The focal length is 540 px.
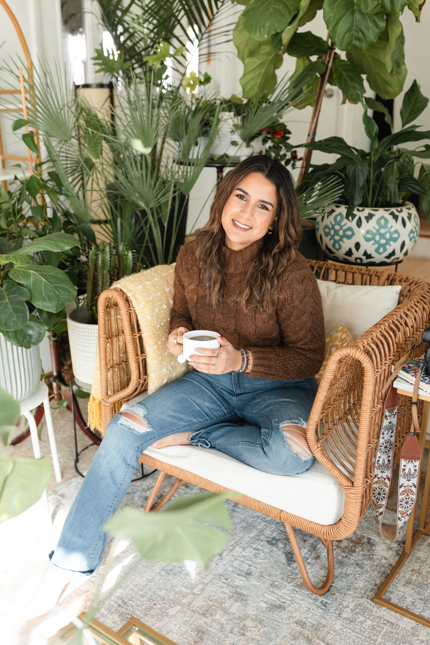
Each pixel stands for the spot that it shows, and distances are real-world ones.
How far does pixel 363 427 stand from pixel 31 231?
3.87 ft

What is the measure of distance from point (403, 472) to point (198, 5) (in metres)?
2.49

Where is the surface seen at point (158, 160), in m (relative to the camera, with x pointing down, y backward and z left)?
(-0.65, -2.18, 0.23)

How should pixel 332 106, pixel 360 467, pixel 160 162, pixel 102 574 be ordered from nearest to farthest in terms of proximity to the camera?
1. pixel 360 467
2. pixel 102 574
3. pixel 160 162
4. pixel 332 106

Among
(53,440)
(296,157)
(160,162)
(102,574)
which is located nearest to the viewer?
(102,574)

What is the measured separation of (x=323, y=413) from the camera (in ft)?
3.91

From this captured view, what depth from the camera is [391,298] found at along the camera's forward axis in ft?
5.16

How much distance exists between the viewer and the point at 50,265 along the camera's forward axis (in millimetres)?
1589

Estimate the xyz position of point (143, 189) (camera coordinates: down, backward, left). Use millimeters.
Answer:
(-434, -1770, 232)

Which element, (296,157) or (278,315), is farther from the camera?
(296,157)

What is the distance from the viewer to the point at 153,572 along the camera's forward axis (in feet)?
4.66

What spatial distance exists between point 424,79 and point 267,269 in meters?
3.35

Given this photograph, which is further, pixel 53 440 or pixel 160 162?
pixel 160 162

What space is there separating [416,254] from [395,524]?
8.18 feet

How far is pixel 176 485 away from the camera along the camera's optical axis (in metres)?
1.64

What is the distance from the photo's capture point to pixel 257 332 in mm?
1496

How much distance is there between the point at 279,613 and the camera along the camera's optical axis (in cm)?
129

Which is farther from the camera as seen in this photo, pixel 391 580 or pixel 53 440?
pixel 53 440

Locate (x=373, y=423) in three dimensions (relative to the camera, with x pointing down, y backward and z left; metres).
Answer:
(0.22, -1.20, -0.35)

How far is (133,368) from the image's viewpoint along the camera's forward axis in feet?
4.99

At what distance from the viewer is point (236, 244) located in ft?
5.02

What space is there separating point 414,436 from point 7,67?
207 cm

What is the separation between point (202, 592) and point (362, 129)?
401cm
